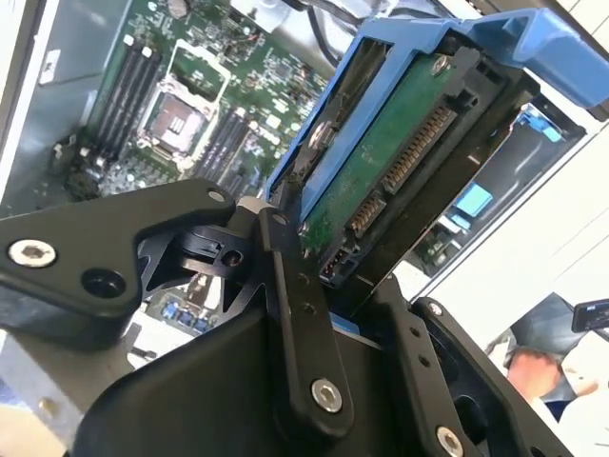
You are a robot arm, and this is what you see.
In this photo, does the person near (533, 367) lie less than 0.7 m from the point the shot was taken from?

no

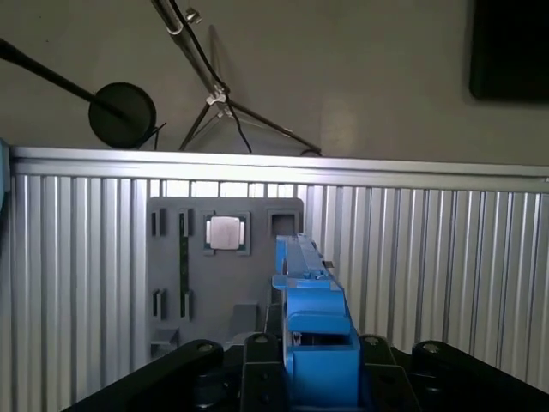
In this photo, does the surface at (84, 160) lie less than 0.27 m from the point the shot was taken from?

no

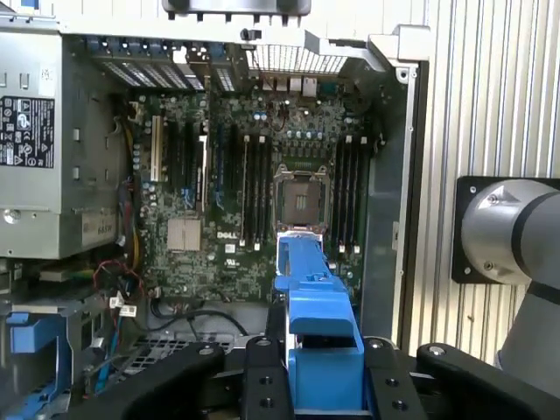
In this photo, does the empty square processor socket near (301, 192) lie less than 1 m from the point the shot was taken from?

yes

